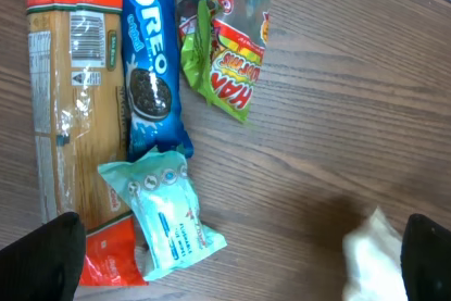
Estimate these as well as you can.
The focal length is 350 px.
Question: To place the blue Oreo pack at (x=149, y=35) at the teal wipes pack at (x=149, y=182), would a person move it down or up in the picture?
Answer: down

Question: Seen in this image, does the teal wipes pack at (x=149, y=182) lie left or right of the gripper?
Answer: left

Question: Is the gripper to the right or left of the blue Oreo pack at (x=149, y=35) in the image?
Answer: right

